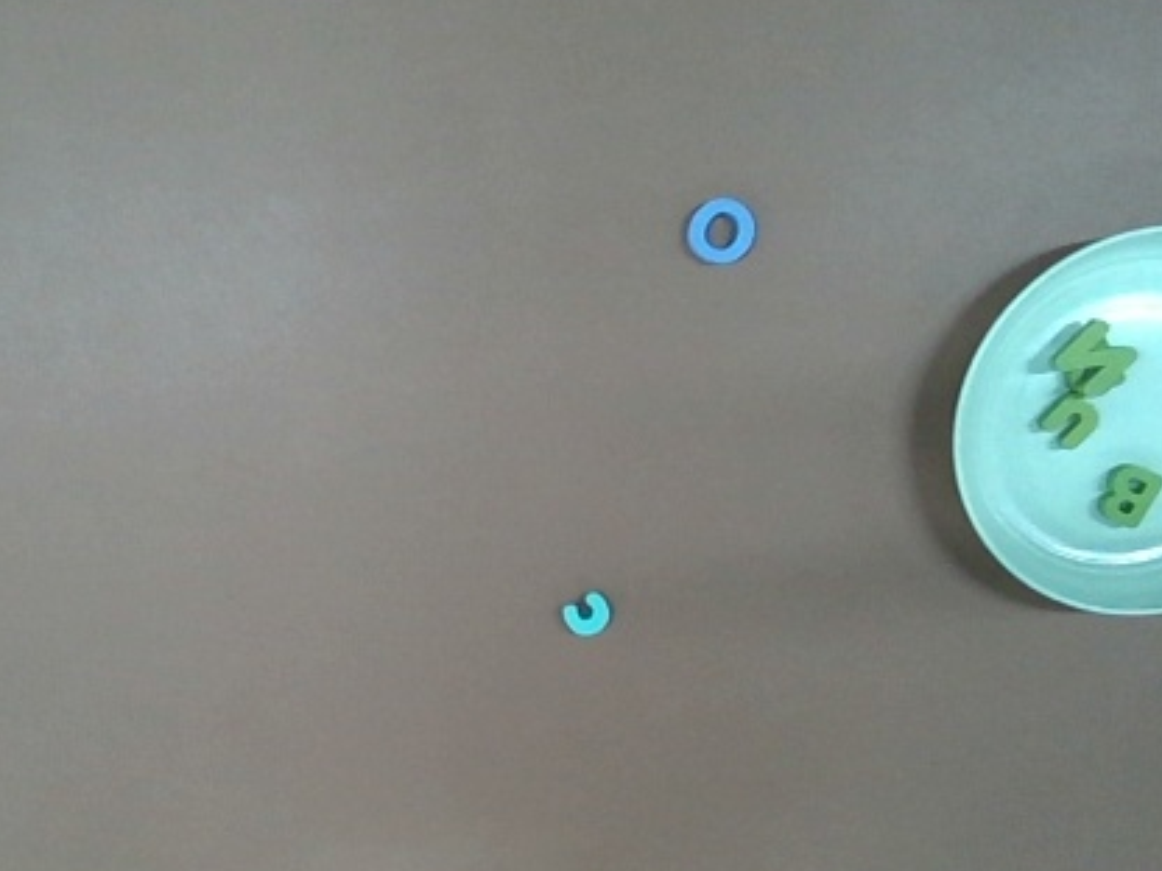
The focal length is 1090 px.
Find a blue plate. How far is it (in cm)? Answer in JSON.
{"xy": [1160, 489], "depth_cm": 56.9}
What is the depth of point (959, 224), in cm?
55.6
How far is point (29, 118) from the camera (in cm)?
58.3
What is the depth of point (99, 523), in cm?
62.9
